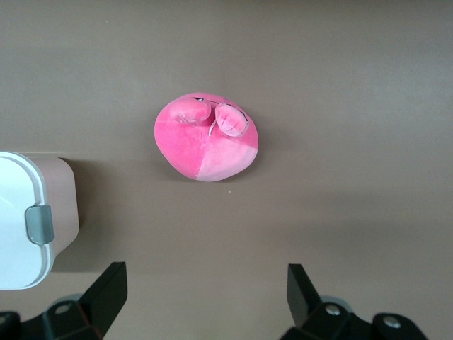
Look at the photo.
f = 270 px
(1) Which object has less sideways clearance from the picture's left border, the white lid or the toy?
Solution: the white lid
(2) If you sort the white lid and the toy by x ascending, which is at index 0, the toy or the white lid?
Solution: the white lid
